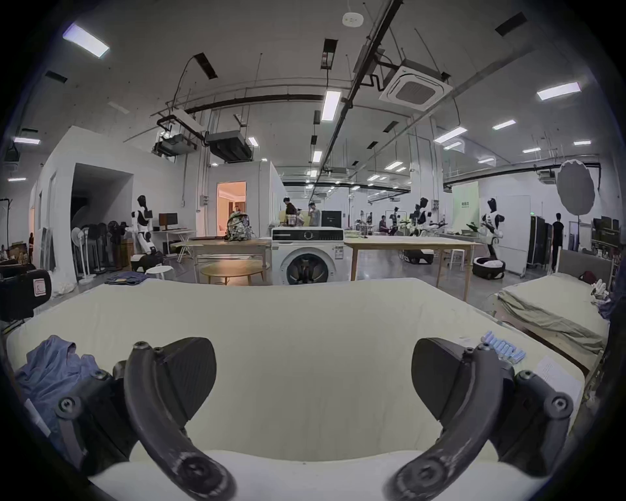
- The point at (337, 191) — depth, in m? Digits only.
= 8.10
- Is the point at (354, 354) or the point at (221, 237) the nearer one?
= point at (354, 354)
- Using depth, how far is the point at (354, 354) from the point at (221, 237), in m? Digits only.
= 1.80
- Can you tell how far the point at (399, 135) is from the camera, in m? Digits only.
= 5.46
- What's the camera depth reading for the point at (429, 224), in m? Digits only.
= 3.76
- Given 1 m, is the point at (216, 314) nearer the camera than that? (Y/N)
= Y
